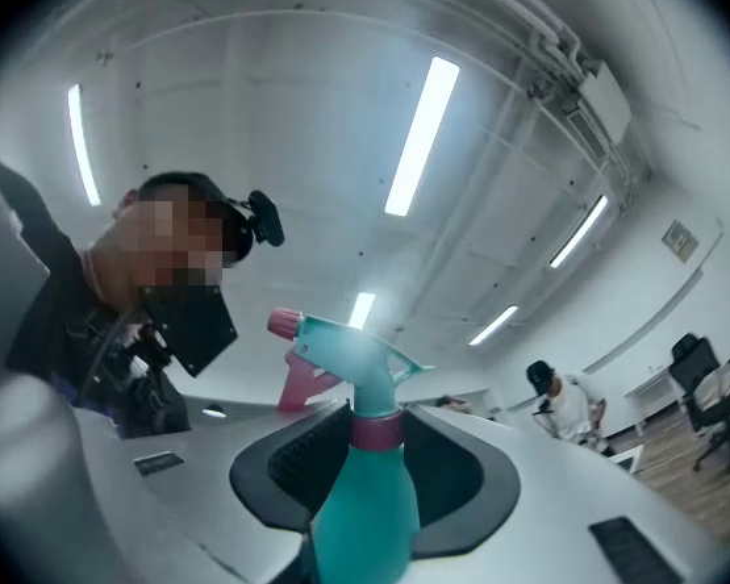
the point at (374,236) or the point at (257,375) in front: point at (374,236)
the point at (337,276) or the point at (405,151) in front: point at (405,151)
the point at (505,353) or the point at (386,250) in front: point at (386,250)
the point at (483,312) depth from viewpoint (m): 4.01
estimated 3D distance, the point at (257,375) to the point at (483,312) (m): 5.09
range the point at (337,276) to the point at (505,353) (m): 4.82
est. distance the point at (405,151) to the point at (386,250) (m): 1.80
